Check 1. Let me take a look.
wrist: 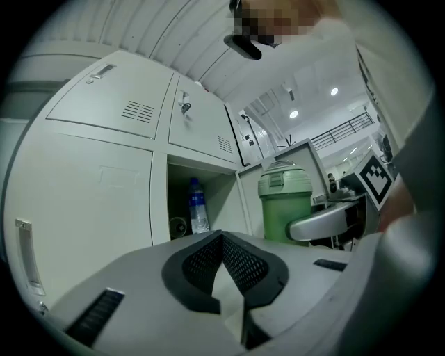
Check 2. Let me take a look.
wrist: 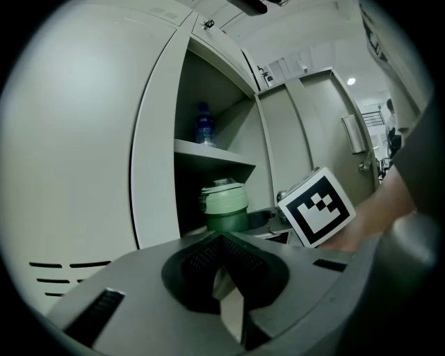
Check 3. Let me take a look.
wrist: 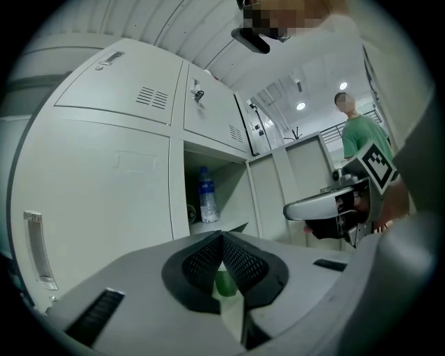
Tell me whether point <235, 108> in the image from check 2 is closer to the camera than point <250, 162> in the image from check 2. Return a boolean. false
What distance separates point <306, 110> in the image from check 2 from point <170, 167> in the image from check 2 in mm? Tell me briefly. Roughly 312mm.
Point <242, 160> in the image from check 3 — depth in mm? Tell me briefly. Close to 367mm.
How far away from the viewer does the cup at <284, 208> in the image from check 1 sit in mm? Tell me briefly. 122mm, roughly.
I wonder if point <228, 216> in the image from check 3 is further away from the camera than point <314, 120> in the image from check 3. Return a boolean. false
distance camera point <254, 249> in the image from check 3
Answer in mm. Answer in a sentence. I'd say 64mm.
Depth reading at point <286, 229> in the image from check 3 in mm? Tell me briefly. Approximately 270mm.
